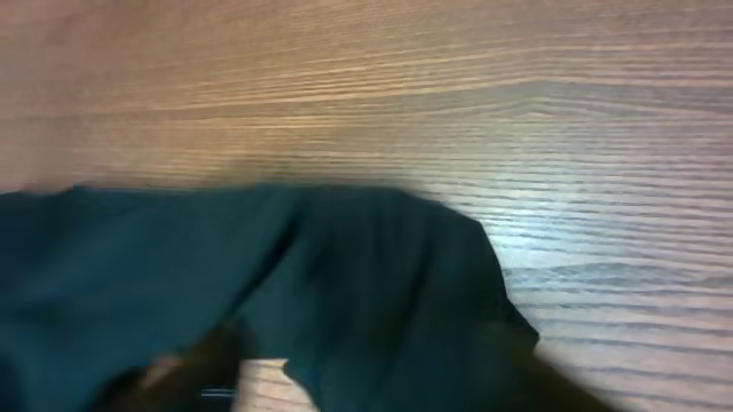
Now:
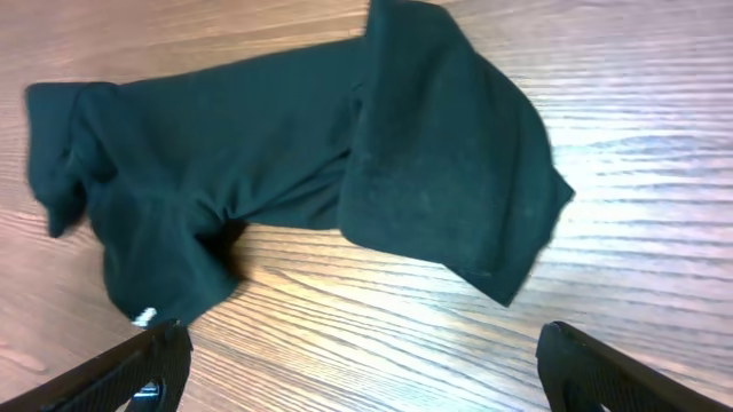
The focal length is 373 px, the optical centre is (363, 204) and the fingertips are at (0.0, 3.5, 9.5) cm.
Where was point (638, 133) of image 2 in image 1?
[603, 259]
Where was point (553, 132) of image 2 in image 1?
[510, 252]
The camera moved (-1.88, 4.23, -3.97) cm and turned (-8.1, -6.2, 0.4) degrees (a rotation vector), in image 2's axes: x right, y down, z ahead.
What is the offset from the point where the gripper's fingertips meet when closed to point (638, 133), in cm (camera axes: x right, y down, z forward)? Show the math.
Same point in image 1: (603, 259)
Lens distortion: small
Without the rotation = (603, 259) rotated by (8.1, 6.2, -0.4) degrees = (662, 206)
Disparity in y = 206 - 133 = 73 px
Pixels from centre = 206 - 204 = 2 px
Depth = (focal length * move down - pixels from centre * move ahead) / disparity = (373 * 4.23 - 2 * (-3.97)) / 73 = (1577.79 - (-7.94)) / 73 = 1585.73 / 73 = 21.7 cm
Right of the camera ≈ 16.2 cm
Down from the camera ≈ -4.2 cm
Offset = (right, down, depth) - fingertips = (16.2, -4.2, 21.7) - (0.0, 3.5, 9.5) = (16.2, -7.7, 12.2) cm
Would closing now pinch that exact spot? no
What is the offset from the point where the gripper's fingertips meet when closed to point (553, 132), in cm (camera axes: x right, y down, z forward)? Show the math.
Same point in image 1: (510, 252)
Lens distortion: small
Without the rotation = (510, 252) rotated by (8.1, 6.2, -0.4) degrees = (558, 199)
Disparity in y = 199 - 132 = 67 px
Pixels from centre = 199 - 204 = -5 px
Depth = (focal length * move down - pixels from centre * move ahead) / disparity = (373 * 4.23 - (-5) * (-3.97)) / 67 = (1577.79 - 19.85) / 67 = 1557.94 / 67 = 23.3 cm
Right of the camera = (x - centre x) * depth / focal length = (553 - 363) * 23.3 / 373 = 11.9 cm
Down from the camera = (y - centre y) * depth / focal length = (132 - 204) * 23.3 / 373 = -4.5 cm
Offset = (right, down, depth) - fingertips = (11.9, -4.5, 23.3) - (0.0, 3.5, 9.5) = (11.9, -8.0, 13.8) cm
Would closing now pinch that exact spot? no
